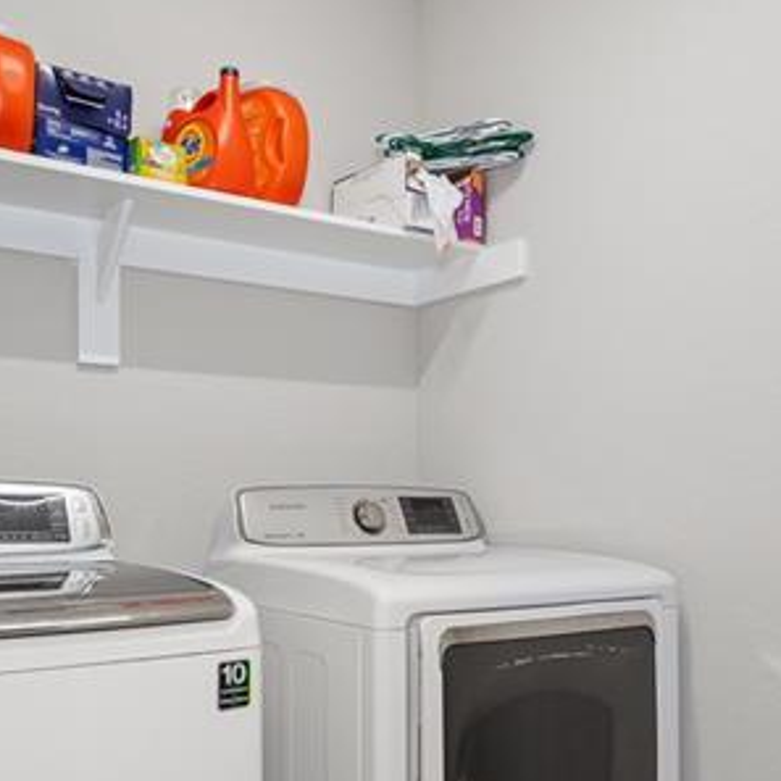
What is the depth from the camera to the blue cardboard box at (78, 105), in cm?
178.9
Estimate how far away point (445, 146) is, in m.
2.20
